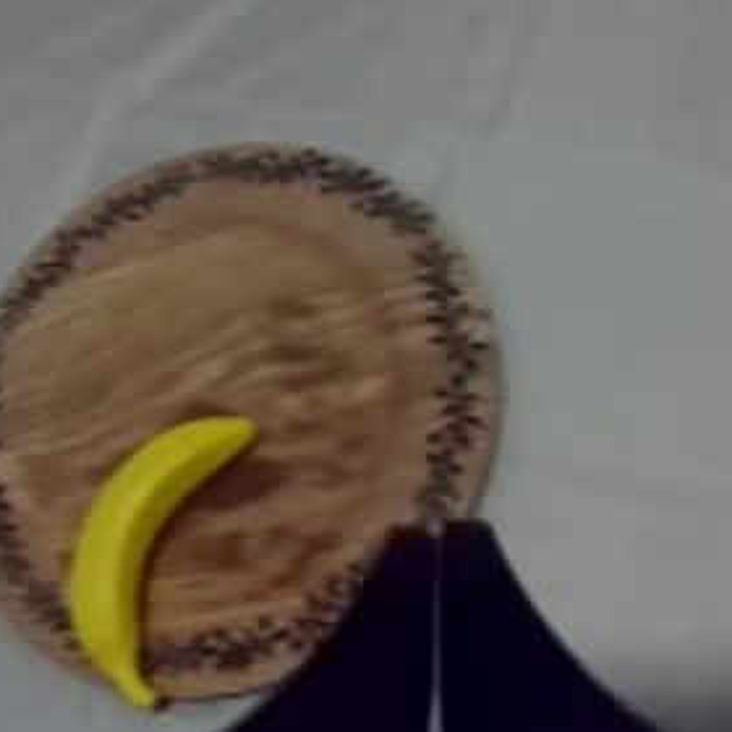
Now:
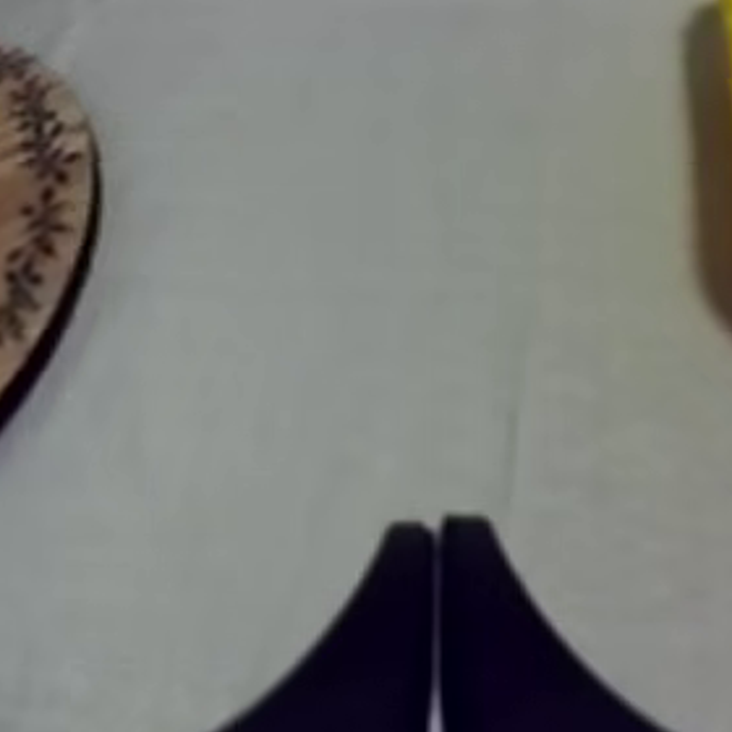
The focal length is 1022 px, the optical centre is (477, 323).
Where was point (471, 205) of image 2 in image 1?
out of view
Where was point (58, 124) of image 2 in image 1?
[463, 304]
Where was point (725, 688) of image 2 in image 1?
out of view
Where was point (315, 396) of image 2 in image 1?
[664, 603]
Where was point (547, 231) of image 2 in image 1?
out of view
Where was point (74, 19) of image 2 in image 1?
[464, 161]
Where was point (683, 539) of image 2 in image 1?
out of view
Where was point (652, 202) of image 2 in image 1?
out of view
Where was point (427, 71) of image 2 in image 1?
out of view
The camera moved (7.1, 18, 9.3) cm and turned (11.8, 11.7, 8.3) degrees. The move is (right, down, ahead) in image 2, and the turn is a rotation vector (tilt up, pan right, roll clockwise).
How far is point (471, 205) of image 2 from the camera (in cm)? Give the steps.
Match in image 1: out of view, so can't triangulate
Depth by eye ≈ 36.2 cm
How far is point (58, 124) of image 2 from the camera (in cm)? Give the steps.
Match in image 1: (463, 304)
Lens distortion: too large to triangulate
Depth by eye ≈ 38.4 cm
